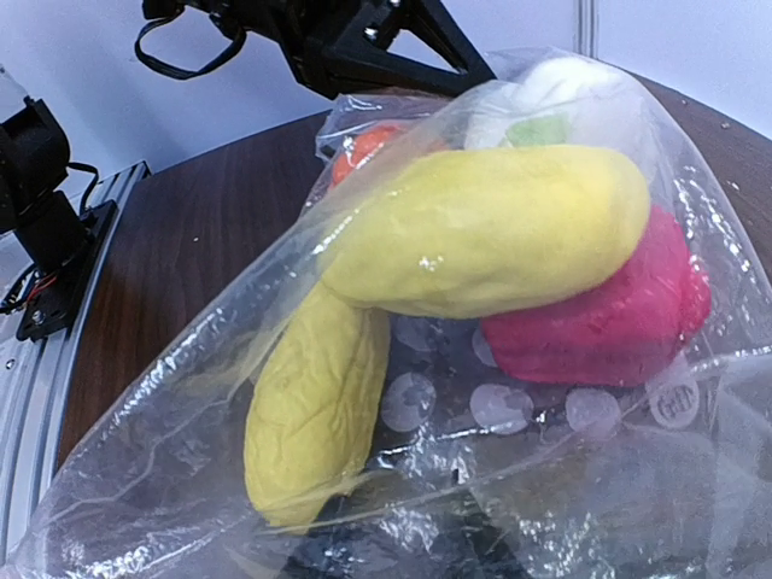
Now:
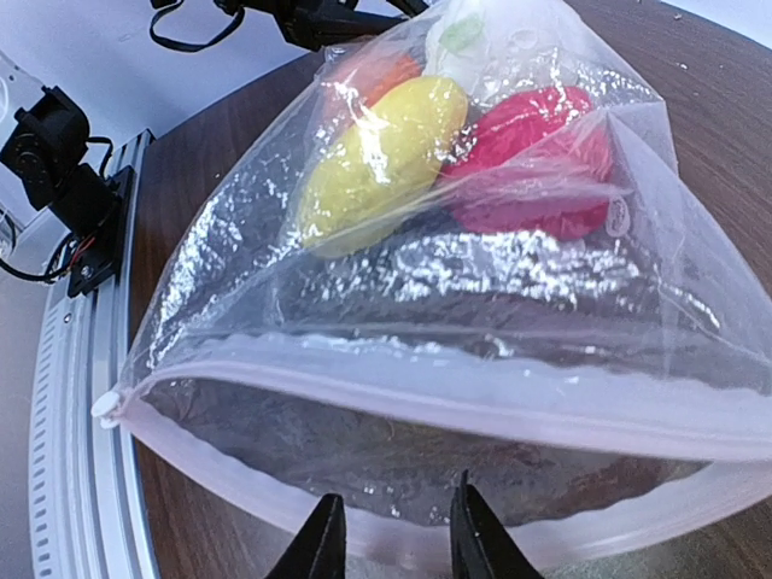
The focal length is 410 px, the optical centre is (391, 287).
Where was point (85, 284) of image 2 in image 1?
[35, 329]
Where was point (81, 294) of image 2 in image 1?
[29, 340]
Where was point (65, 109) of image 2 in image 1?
[45, 127]
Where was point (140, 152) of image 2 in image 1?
[129, 186]
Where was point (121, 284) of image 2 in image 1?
[70, 342]
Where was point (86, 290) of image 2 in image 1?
[35, 336]
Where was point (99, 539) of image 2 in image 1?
out of view
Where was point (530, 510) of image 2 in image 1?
out of view
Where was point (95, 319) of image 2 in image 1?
[37, 374]
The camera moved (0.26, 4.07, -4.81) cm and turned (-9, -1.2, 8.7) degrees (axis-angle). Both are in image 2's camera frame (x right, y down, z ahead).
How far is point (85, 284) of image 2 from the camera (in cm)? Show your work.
Same point in image 1: (35, 329)
Lens distortion: too large to triangulate
Estimated depth ≈ 29.7 cm
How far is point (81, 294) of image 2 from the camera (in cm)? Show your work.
Same point in image 1: (29, 340)
Lens distortion: too large to triangulate
Estimated depth ≈ 30.0 cm
